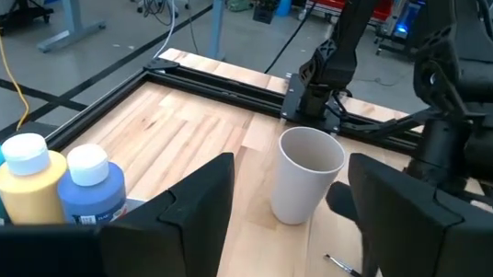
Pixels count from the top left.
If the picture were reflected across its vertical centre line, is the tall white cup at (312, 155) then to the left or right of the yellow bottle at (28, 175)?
left
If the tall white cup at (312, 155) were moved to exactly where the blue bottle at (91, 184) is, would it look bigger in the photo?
yes
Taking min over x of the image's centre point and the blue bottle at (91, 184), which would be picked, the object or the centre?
the object
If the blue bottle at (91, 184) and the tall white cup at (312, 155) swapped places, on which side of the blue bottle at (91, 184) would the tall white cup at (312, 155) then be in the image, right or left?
left
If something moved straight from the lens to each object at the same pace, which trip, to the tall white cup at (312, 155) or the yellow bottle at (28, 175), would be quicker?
the yellow bottle
